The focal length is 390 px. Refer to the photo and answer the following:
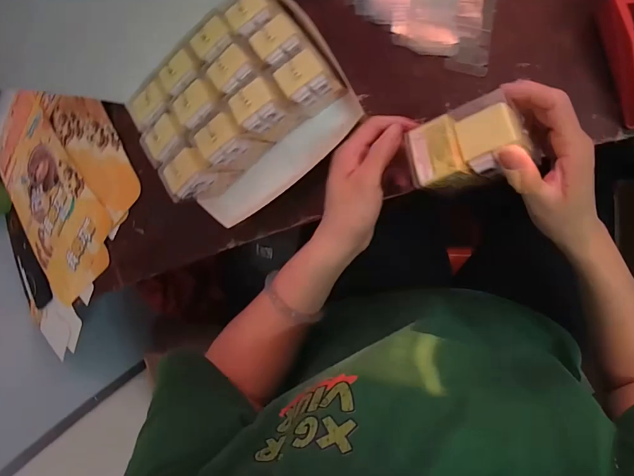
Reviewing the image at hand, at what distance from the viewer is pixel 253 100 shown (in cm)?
36.4

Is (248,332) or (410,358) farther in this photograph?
(248,332)

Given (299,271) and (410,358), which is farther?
(299,271)

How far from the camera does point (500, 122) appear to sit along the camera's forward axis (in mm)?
238

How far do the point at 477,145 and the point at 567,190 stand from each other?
2.81 inches

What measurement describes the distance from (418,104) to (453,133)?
151 millimetres

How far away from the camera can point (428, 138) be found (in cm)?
27.2

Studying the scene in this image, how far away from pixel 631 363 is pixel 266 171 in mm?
457

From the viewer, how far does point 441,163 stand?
0.263m

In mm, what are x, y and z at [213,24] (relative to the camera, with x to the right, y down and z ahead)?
(-122, -226, 365)

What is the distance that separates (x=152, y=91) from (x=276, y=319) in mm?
289

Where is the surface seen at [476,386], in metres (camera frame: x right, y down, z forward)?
(0.107, 0.104, 0.238)

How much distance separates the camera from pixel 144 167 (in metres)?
0.515

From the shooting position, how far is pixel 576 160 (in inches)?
8.73

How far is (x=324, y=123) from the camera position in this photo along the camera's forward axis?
18.11 inches

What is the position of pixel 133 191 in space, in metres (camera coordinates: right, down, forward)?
(-0.274, -0.067, 0.524)

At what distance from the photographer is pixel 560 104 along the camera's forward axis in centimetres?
21.3

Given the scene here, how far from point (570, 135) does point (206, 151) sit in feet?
1.095

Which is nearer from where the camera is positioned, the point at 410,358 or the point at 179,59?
the point at 410,358

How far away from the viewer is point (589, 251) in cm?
25.3

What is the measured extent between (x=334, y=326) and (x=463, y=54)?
0.324 m
